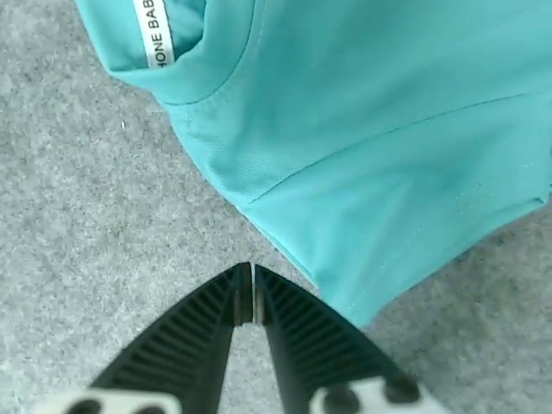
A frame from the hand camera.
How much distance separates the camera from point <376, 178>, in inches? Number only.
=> 6.0
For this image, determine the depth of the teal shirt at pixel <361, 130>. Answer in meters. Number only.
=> 0.149
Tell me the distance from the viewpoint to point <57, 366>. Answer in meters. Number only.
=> 0.202
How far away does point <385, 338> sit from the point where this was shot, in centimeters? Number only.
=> 18.9
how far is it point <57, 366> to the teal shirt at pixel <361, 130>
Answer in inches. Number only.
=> 7.5
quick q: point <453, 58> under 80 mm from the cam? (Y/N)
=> N
